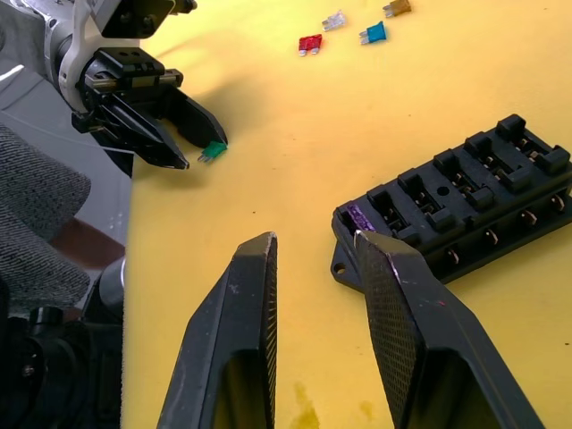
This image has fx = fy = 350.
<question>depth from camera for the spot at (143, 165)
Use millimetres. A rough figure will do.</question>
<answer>The camera sees the spot at (143, 165) at a depth of 274 mm.</answer>
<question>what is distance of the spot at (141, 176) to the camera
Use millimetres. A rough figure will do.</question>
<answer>From the viewpoint of this photo, the spot at (141, 176) is 267 mm away.</answer>
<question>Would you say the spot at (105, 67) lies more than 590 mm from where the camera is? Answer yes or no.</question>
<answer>no</answer>
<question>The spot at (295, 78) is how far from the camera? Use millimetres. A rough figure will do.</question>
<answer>The distance between the lens and the spot at (295, 78) is 273 mm.</answer>
